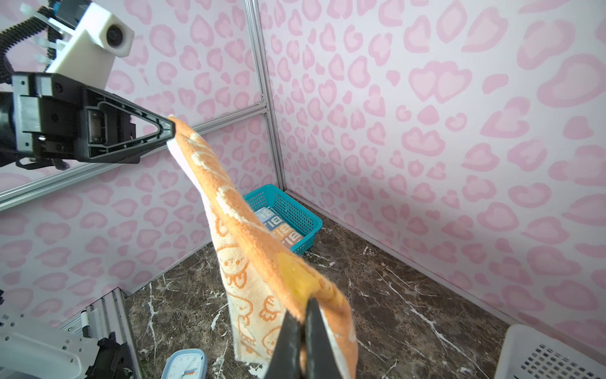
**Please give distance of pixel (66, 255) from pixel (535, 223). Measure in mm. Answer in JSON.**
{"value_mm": 1181}

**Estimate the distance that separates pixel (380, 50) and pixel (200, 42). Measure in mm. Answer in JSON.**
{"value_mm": 550}

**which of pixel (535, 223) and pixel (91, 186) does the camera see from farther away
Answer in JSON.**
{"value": "pixel (91, 186)"}

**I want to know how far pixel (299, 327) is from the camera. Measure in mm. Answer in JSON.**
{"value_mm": 75}

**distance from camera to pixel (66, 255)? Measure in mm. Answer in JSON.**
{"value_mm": 610}

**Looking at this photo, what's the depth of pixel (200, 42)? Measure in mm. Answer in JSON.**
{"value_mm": 671}

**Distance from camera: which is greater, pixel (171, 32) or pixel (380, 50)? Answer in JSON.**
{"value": "pixel (171, 32)"}

